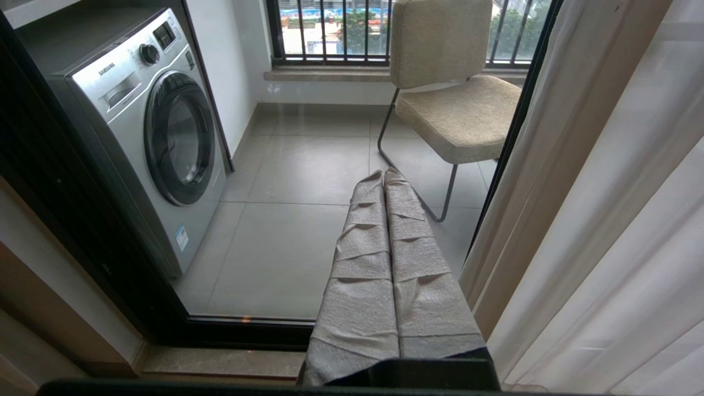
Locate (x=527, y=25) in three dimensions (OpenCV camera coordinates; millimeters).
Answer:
(946, -982, 1932)

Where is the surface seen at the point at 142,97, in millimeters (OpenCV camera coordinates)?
(-626, -315, 1043)

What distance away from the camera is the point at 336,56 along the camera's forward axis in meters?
2.079

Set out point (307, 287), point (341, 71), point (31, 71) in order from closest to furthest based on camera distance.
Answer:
point (31, 71)
point (307, 287)
point (341, 71)

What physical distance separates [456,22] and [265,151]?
113.3 cm

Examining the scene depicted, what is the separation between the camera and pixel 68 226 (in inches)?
31.68

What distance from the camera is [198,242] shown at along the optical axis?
4.739 feet

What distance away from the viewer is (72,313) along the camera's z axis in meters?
0.861

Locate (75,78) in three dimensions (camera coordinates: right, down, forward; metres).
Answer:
(-0.672, -0.304, 0.848)

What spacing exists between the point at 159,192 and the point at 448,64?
53.83 inches

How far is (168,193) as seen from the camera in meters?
1.172

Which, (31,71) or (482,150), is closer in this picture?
(31,71)

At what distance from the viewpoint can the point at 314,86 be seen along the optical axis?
6.825 feet

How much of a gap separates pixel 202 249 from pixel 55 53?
2.737 ft

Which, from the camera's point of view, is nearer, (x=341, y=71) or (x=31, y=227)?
(x=31, y=227)

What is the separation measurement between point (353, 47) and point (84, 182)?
165.9 cm

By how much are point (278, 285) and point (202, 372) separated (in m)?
0.385

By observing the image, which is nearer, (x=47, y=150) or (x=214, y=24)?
(x=47, y=150)

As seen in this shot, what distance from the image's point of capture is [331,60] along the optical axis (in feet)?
6.849

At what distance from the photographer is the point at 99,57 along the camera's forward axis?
0.916 m

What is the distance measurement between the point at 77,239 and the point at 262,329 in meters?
0.576

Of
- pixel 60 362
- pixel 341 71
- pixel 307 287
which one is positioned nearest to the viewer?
pixel 60 362

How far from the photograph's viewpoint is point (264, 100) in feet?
6.999
